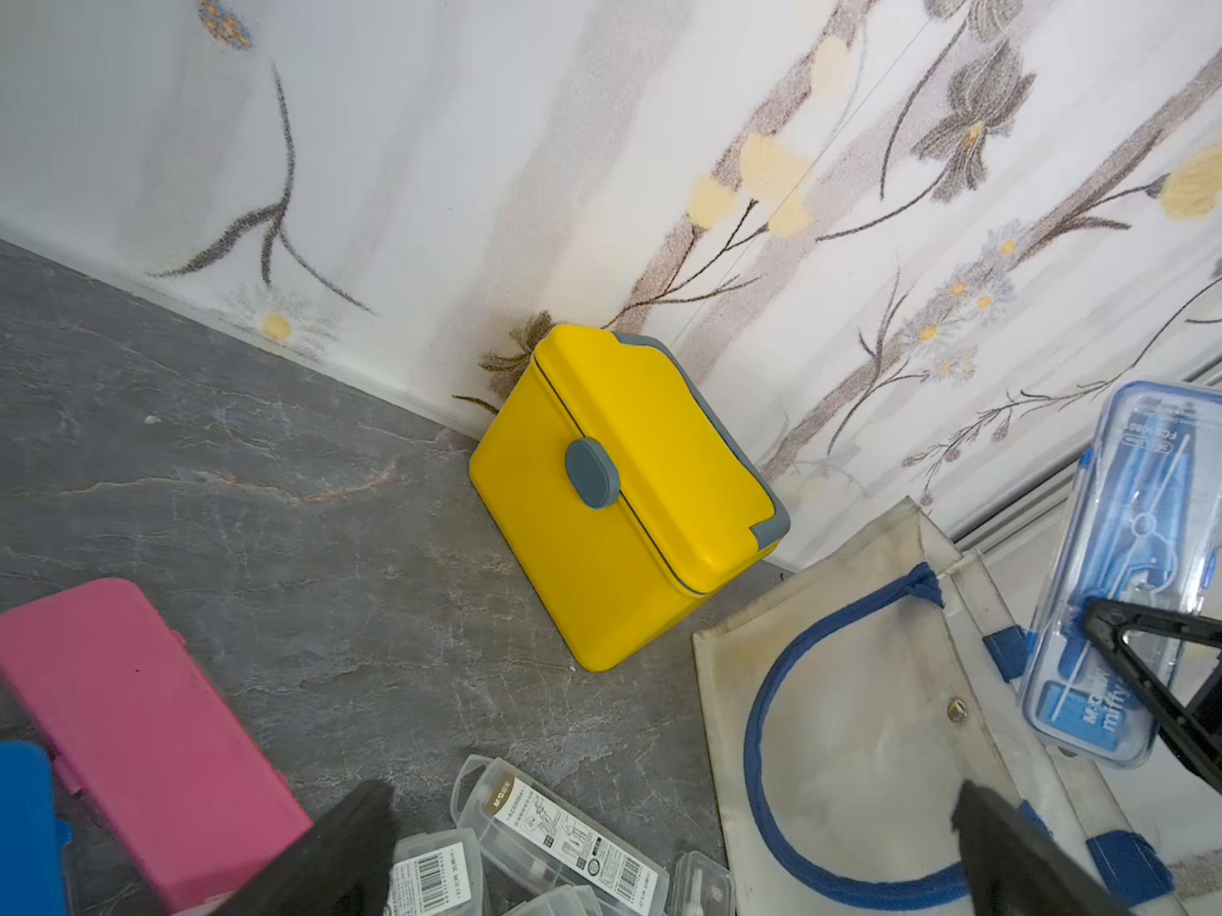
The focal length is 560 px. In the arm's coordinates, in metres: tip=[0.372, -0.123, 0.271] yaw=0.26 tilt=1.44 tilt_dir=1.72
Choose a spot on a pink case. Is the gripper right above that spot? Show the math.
Pink case: pixel (143, 741)
Spot straight below the gripper: below the picture
Offset right in the picture ~ -0.092 m
Offset up in the picture ~ 0.081 m
Picture right, in the arm's axes = (cos(yaw), sin(yaw)) = (cos(0.26), sin(0.26)) = (0.966, 0.257)
Picture up, in the arm's axes = (-sin(yaw), cos(yaw)) = (-0.257, 0.966)
Move = offset right * picture right + offset up * picture up = -0.092 * (0.966, 0.257) + 0.081 * (-0.257, 0.966) = (-0.110, 0.055) m
New position = tip + move = (0.372, -0.123) + (-0.110, 0.055) = (0.262, -0.068) m
Length of the move = sqrt((-0.110)**2 + 0.055**2) = 0.123 m
Lined up (within 0.02 m)? 0.123 >= 0.02, so no
